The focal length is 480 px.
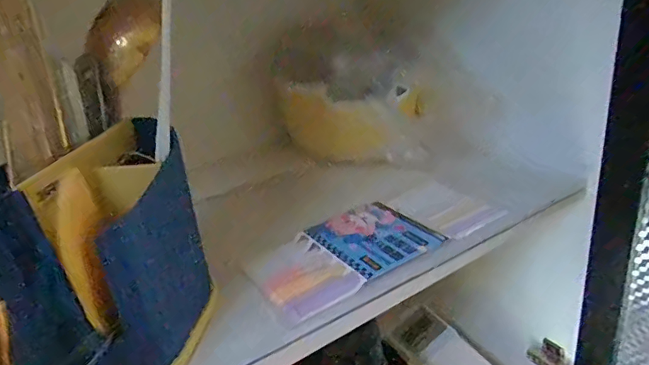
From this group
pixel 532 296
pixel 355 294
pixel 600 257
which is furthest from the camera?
pixel 532 296

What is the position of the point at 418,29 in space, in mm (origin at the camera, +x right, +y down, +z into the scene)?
(98, -158, 500)

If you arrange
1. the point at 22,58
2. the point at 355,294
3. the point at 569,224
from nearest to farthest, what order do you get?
the point at 22,58 < the point at 355,294 < the point at 569,224

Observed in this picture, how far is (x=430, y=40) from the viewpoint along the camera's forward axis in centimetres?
49.4

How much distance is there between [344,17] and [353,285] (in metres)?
0.263

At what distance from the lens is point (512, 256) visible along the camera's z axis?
25.53 inches

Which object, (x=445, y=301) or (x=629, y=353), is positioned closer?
(x=629, y=353)

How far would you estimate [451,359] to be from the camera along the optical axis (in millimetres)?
697

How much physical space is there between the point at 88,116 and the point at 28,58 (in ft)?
0.166

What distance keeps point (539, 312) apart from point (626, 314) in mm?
147

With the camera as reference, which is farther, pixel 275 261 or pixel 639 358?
pixel 639 358

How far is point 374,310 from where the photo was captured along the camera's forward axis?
15.10 inches

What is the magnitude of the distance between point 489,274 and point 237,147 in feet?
1.270

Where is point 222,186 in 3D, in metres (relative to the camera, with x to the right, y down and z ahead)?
(-0.143, 0.006, 0.674)

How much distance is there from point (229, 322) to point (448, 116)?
0.353 meters

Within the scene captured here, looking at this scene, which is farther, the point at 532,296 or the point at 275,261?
the point at 532,296

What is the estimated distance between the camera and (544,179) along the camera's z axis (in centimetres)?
56.4

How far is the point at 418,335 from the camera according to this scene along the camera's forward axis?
2.326 feet

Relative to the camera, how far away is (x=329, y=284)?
387 mm

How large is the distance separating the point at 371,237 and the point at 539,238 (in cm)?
30.1

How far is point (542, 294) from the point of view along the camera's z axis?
0.656 meters

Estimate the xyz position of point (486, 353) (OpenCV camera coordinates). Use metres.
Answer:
(0.229, 0.244, 0.685)

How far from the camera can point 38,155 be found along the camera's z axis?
11.95 inches
